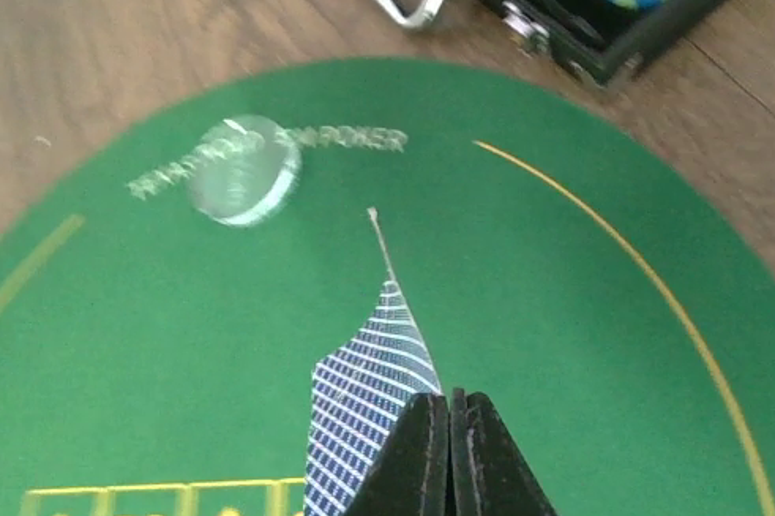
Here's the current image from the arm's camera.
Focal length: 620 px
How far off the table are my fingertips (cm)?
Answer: 15.9 centimetres
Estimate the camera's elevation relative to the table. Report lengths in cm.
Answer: 25.6 centimetres
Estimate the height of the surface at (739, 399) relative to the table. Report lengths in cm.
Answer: 0.0 centimetres
